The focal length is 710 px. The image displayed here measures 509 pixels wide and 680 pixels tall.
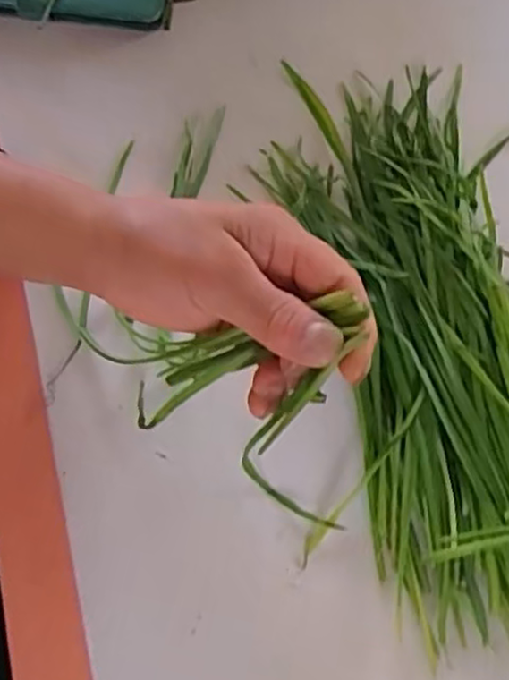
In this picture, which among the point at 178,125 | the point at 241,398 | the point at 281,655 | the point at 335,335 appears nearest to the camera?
the point at 335,335

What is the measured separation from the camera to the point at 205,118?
1.406 ft

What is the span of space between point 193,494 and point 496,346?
0.168 metres

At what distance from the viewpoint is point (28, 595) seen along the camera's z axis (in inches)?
13.34

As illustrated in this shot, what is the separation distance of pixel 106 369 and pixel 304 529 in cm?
12.4

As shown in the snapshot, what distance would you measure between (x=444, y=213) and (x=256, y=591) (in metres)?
0.218

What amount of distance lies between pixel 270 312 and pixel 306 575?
14.2 centimetres

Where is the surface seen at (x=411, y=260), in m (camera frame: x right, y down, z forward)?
(0.085, -0.043, 0.386)

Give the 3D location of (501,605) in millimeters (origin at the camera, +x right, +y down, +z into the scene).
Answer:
(111, 117, 341)

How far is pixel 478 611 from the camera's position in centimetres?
34.3

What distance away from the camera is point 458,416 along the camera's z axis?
36.1cm

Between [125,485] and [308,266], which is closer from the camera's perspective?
[308,266]

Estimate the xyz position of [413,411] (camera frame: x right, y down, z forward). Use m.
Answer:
(0.077, 0.033, 0.355)

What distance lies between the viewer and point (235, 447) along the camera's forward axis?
14.47 inches

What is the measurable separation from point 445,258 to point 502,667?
7.58 inches

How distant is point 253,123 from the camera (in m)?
0.429

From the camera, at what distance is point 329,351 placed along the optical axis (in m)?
0.272

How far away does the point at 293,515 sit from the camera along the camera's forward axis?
355 mm

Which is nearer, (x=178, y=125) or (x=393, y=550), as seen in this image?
(x=393, y=550)

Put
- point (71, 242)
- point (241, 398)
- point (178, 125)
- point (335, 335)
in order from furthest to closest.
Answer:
point (178, 125) → point (241, 398) → point (71, 242) → point (335, 335)

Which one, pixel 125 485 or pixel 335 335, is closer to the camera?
pixel 335 335

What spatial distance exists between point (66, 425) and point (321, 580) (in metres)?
0.143

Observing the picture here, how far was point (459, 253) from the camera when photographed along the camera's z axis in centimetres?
38.6
